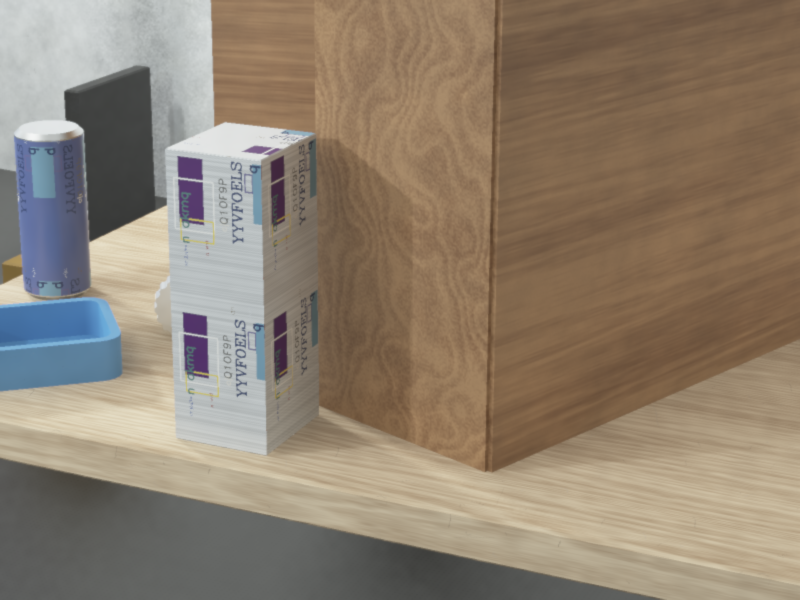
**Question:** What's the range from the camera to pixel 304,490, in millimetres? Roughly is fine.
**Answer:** Its depth is about 1152mm.

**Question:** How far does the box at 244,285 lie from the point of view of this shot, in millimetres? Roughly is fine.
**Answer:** Depth: 1153mm.

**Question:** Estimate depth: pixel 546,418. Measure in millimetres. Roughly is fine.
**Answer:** 1191mm.

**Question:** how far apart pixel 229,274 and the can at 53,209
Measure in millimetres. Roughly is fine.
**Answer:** About 330mm, straight-line.

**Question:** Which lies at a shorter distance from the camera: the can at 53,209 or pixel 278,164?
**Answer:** Pixel 278,164, by the look of it.

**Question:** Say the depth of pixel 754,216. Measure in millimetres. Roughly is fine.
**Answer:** Looks like 1309mm.

